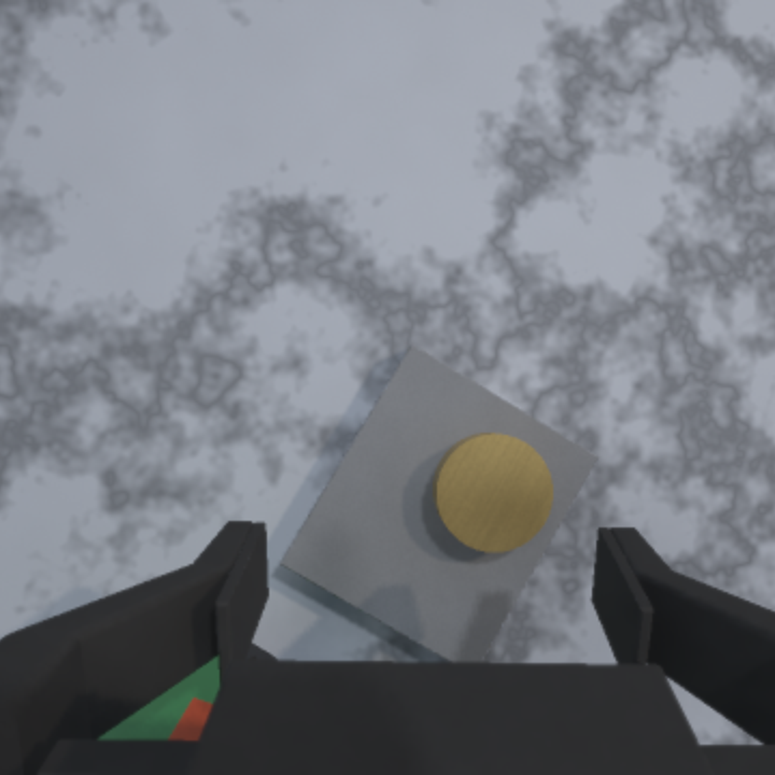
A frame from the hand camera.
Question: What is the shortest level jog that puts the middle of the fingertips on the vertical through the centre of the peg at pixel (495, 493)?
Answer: 2.1 centimeters

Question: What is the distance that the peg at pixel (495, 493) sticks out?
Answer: 1.1 centimeters

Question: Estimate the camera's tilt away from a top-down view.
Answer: 2 degrees

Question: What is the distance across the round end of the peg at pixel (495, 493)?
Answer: 2.9 centimeters

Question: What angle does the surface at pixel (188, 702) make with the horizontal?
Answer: 90 degrees

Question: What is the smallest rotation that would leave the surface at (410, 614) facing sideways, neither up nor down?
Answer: 90 degrees

